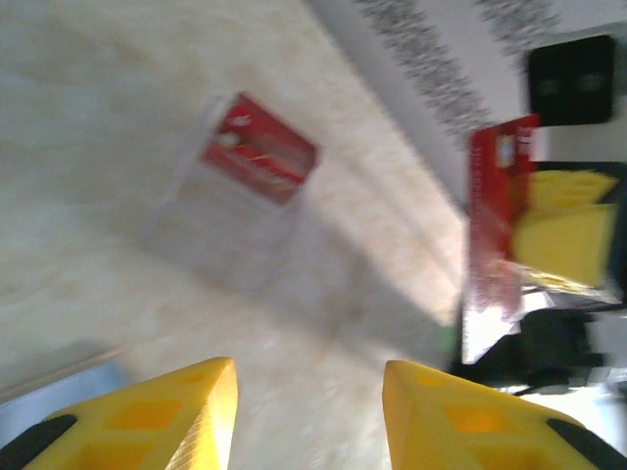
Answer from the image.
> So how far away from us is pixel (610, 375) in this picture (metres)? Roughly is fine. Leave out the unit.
0.38
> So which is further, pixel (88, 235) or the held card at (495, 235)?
pixel (88, 235)
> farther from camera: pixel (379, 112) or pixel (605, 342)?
pixel (379, 112)
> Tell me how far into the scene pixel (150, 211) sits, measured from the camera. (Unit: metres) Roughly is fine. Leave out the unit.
0.30
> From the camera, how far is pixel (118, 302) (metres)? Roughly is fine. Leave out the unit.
0.26
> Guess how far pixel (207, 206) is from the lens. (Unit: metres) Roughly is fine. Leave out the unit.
0.33
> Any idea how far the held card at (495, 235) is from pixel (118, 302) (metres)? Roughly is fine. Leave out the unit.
0.24
